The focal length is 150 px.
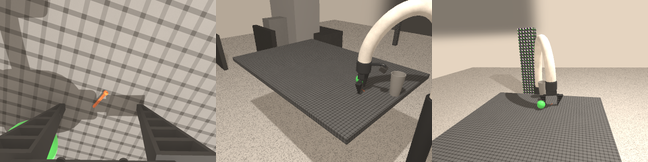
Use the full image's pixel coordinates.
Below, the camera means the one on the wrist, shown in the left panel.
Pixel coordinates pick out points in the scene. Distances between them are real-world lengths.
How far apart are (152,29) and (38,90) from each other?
0.12 metres

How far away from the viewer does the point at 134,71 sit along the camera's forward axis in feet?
0.45

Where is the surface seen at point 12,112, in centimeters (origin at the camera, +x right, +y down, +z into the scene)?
(-10.0, 3.3, 16.1)

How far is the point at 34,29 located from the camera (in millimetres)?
126

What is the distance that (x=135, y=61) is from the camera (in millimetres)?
135

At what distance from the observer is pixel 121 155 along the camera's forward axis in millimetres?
182

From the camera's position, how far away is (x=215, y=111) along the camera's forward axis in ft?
0.50

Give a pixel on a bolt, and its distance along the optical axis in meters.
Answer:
(100, 98), 0.147 meters

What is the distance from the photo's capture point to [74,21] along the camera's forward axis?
0.12 metres

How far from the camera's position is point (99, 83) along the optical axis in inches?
5.68

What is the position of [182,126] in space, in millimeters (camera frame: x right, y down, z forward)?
(79, 48, 162)

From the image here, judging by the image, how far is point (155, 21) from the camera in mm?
121
